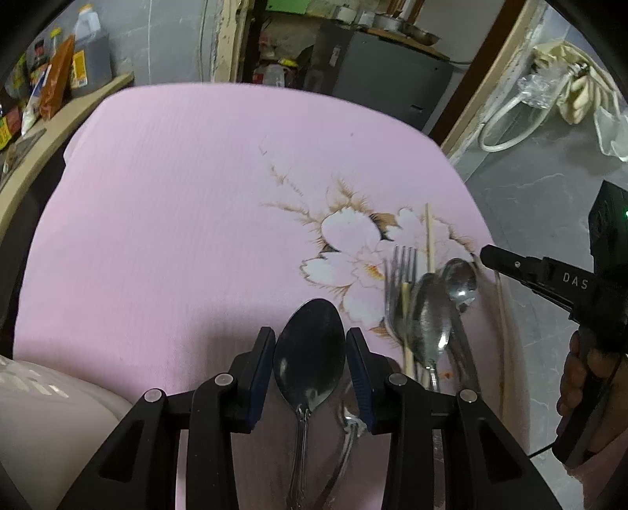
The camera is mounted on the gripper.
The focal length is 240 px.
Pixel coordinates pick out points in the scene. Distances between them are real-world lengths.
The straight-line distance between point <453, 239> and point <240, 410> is 24 centimetres.
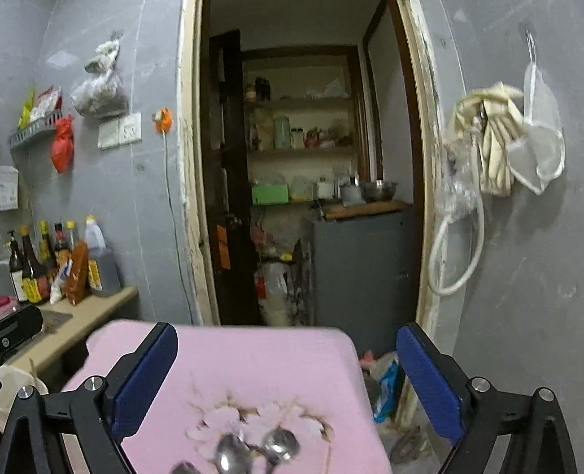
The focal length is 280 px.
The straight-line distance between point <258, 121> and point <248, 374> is 188 centimetres.
